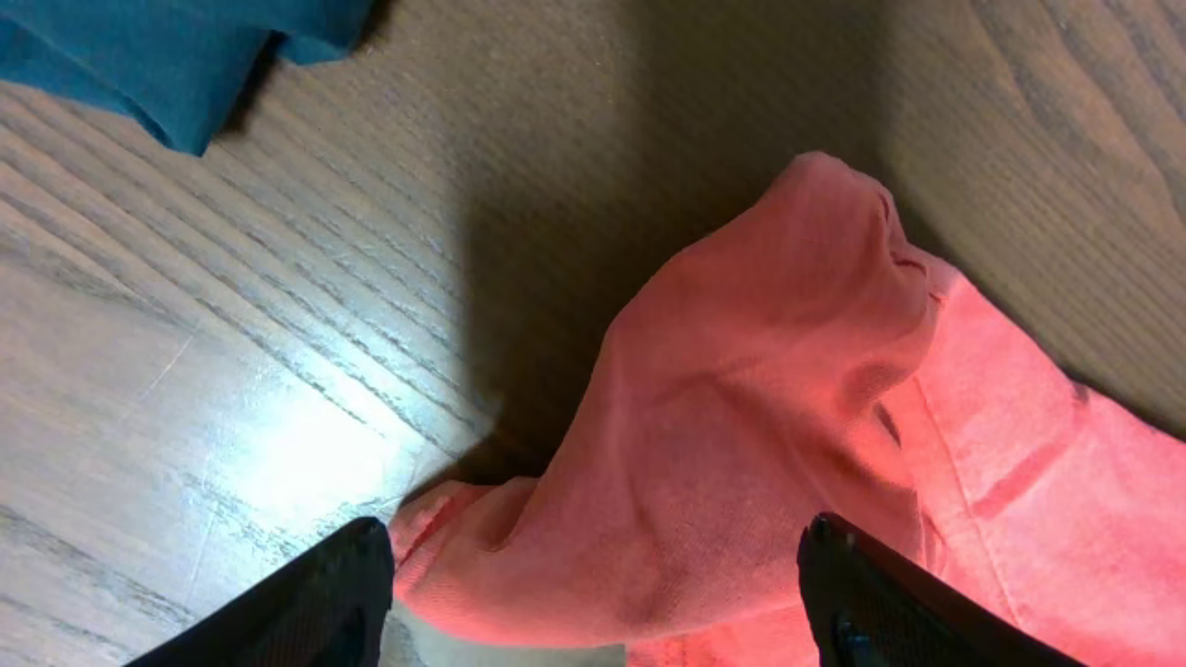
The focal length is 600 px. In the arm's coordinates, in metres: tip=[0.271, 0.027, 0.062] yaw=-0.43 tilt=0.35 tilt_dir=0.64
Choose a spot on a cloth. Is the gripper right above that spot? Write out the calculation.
Cloth: pixel (818, 382)
Going straight down, the gripper lands at: (547, 413)
Error right in the picture ≈ 0.065 m
Error up in the picture ≈ 0.013 m
Picture right, in the arm's axes = (cos(yaw), sin(yaw)) = (cos(-0.43), sin(-0.43)) = (0.909, -0.417)
Picture up, in the arm's axes = (-sin(yaw), cos(yaw)) = (0.417, 0.909)
Move = error right × picture right + error up × picture up = 0.065 × (0.909, -0.417) + 0.013 × (0.417, 0.909) = (0.065, -0.015) m
Target = tip + move = (0.271, 0.027) + (0.065, -0.015) = (0.336, 0.012) m
Length of the move = √(0.065² + (-0.015)²) = 0.067 m
Lined up (within 0.02 m)? 0.067 ≥ 0.02, so no
